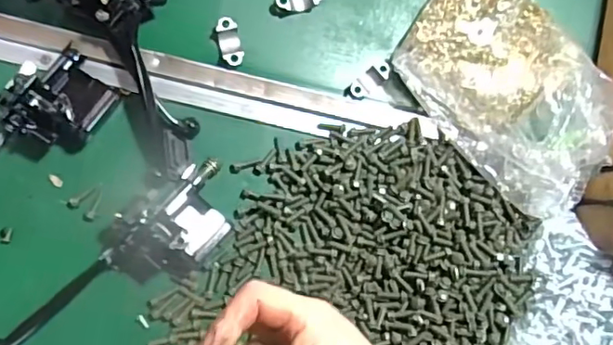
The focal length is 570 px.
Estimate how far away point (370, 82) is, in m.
0.516
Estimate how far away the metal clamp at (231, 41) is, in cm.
51.1
